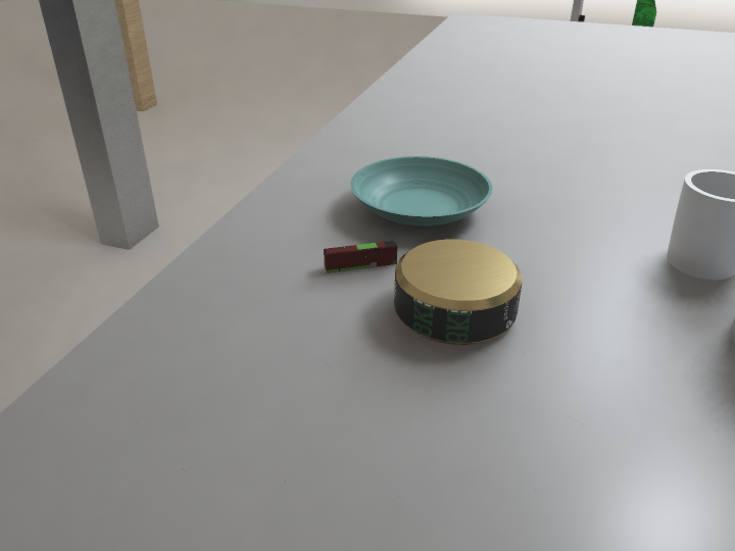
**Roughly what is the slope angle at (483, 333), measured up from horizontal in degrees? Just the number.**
90

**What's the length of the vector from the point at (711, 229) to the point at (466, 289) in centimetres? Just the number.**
19.5

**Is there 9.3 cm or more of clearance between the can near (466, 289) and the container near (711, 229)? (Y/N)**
Y

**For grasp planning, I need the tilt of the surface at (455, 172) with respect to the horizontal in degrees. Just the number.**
50

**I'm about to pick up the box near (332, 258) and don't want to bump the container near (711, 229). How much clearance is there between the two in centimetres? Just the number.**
21.2

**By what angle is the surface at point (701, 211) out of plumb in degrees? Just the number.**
2

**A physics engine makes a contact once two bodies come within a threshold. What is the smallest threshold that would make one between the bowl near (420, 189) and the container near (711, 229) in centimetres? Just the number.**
14.3

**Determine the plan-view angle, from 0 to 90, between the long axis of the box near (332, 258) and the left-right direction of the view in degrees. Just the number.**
14

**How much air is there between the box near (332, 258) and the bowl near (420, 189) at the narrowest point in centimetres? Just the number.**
2.8

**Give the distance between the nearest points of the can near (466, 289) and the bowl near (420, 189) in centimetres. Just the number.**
4.9

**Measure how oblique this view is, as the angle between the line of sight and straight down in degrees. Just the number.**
57

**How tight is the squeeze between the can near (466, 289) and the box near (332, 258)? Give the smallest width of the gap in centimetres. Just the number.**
2.8

